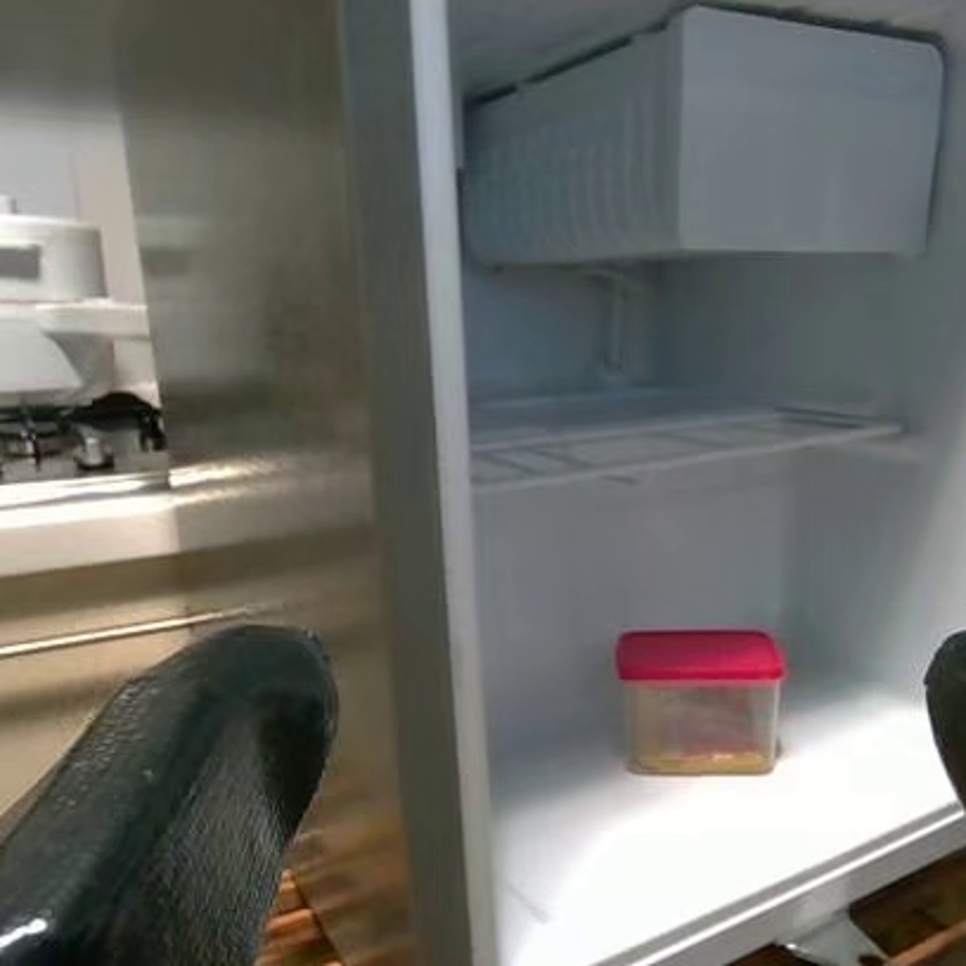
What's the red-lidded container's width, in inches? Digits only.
3.3
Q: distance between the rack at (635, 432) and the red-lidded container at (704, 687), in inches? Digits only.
6.3
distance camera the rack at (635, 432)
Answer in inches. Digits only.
22.7
